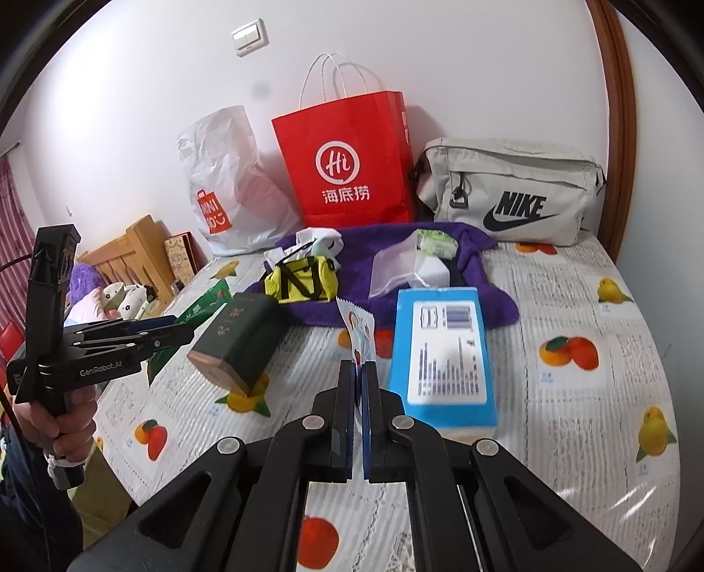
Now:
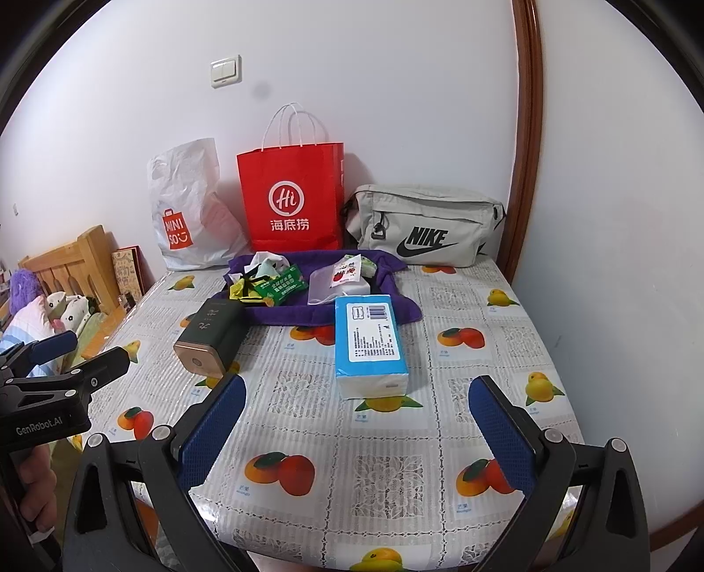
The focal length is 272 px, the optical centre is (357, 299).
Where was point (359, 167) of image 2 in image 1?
[426, 121]
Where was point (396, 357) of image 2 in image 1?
[481, 397]
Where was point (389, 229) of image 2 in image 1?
[472, 195]
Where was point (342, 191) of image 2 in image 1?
[408, 150]
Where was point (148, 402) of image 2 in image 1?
[165, 415]
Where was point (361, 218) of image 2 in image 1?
[436, 181]
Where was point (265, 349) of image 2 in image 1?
[304, 358]
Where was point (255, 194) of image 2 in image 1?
[299, 161]
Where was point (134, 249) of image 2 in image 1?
[185, 235]
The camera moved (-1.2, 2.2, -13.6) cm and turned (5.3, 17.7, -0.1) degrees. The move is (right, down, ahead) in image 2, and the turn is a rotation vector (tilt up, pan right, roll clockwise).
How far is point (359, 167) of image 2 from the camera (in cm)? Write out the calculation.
In image 1: (426, 121)
Lens distortion: too large to triangulate
Depth by eye ≈ 64.3 cm
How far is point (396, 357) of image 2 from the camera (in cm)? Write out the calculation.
In image 1: (481, 397)
Lens distortion: too large to triangulate
Depth by eye ≈ 33.5 cm
